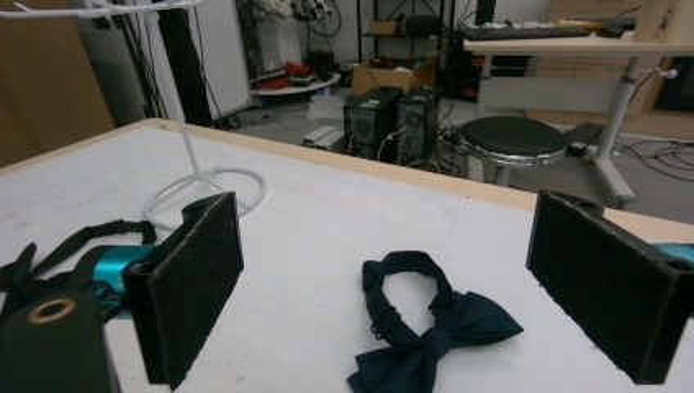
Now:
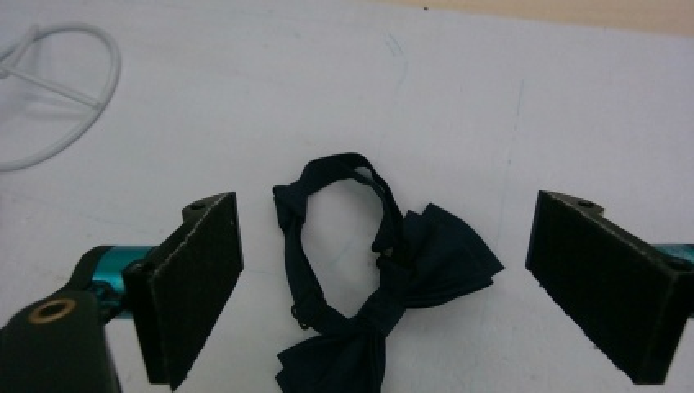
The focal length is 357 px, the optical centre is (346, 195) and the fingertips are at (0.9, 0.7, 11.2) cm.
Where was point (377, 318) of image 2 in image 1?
[433, 340]
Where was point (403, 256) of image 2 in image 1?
[452, 308]
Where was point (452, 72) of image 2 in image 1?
[485, 229]
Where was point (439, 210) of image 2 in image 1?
[476, 294]
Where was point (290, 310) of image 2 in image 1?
[369, 329]
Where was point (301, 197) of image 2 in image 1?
[382, 271]
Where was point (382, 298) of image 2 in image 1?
[437, 330]
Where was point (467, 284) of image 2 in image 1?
[497, 334]
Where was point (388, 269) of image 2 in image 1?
[442, 314]
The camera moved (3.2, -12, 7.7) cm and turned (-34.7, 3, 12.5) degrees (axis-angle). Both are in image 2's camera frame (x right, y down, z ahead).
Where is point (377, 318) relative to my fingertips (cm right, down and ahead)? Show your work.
Match in image 1: (433, 340)
Lens distortion: small
With the camera's turn undone = (433, 340) rotated by (34.7, -3, -12.5) degrees = (415, 97)
Shift in y = 97 − 318 = -221 px
Pixels from centre = 97 − 195 = -98 px
Depth = (focal length × move down − pixels from centre × move ahead) / shift = (357 × (-12) − (-98) × 7.7) / (-221) = (-4284 − (-754.6)) / (-221) = -3529.4 / (-221) = 16.0 cm
Right of the camera = (x − centre x) × depth / focal length = (377 − 346) × 16.0 / 357 = 1.4 cm
Down from the camera = (y − centre y) × depth / focal length = (318 − 195) × 16.0 / 357 = 5.5 cm
Offset = (right, down, depth) − fingertips = (1.4, 5.5, 16.0) − (0.9, 0.7, 11.2) = (0.5, 4.8, 4.8) cm
Between the fingers? no
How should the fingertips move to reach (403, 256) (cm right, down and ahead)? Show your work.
Match in image 1: (452, 308)
Lens distortion: small
With the camera's turn undone = (452, 308) rotated by (34.7, -3, -12.5) degrees = (431, 62)
Shift in y = 62 − 256 = -194 px
Pixels from centre = 62 − 195 = -133 px
Depth = (focal length × move down − pixels from centre × move ahead) / shift = (357 × (-12) − (-133) × 7.7) / (-194) = (-4284 − (-1024.1)) / (-194) = -3259.9 / (-194) = 16.8 cm
Right of the camera = (x − centre x) × depth / focal length = (403 − 346) × 16.8 / 357 = 2.7 cm
Down from the camera = (y − centre y) × depth / focal length = (256 − 195) × 16.8 / 357 = 2.9 cm
Offset = (right, down, depth) − fingertips = (2.7, 2.9, 16.8) − (0.9, 0.7, 11.2) = (1.8, 2.2, 5.6) cm
Between the fingers? no
